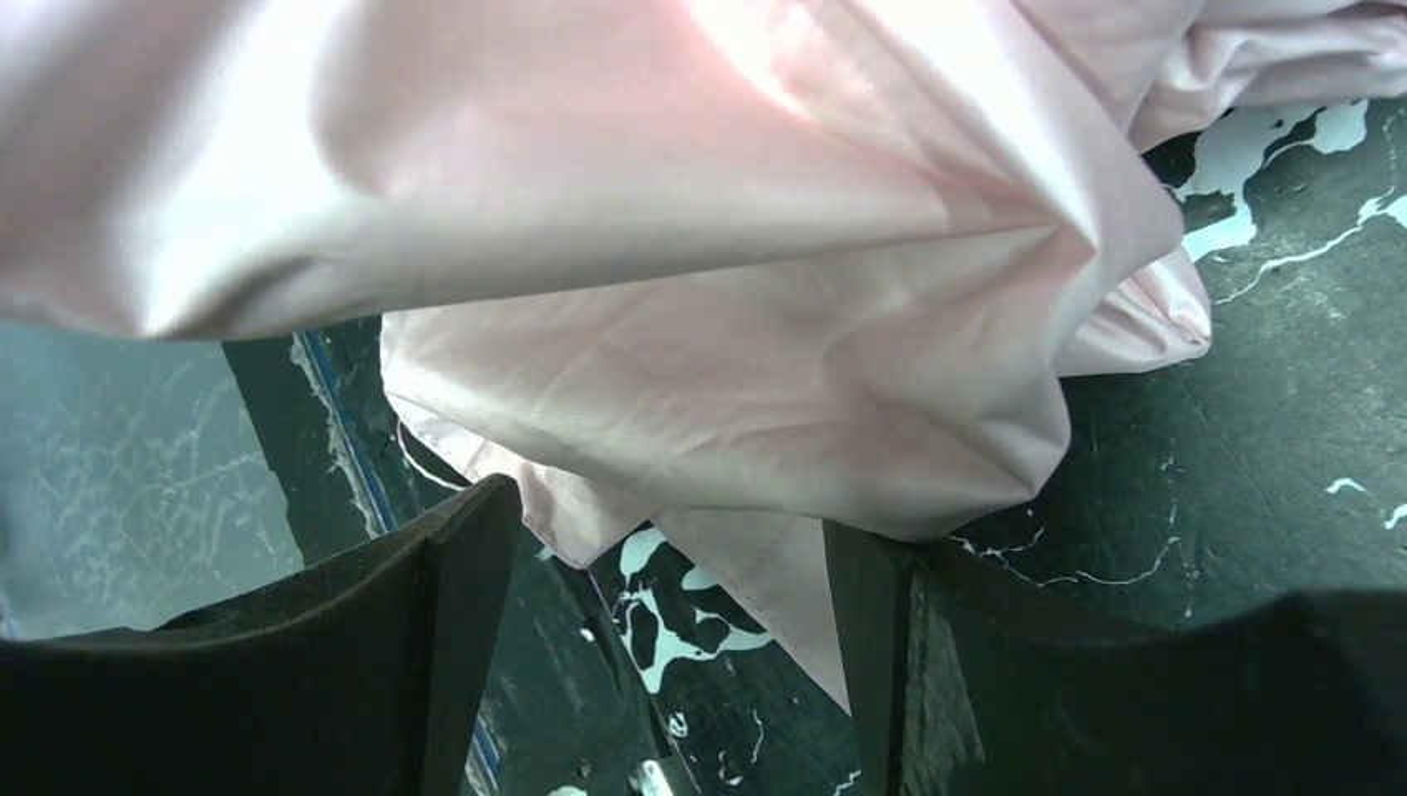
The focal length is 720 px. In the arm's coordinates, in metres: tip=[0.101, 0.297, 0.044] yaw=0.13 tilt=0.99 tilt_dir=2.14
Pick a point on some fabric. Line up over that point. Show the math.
Fabric: pixel (745, 236)
Where the gripper would land: (741, 475)
Error right in the picture ~ 0.052 m
Error up in the picture ~ 0.036 m
Picture right, in the arm's axes = (cos(yaw), sin(yaw)) = (cos(0.13), sin(0.13)) = (0.992, 0.130)
Picture up, in the arm's axes = (-sin(yaw), cos(yaw)) = (-0.130, 0.992)
Move = error right * picture right + error up * picture up = 0.052 * (0.992, 0.130) + 0.036 * (-0.130, 0.992) = (0.047, 0.042) m
Goal = tip + move = (0.101, 0.297) + (0.047, 0.042) = (0.148, 0.339) m
Distance to move = sqrt(0.047**2 + 0.042**2) = 0.063 m
Already lined up (within 0.02 m)? 0.063 >= 0.02, so no
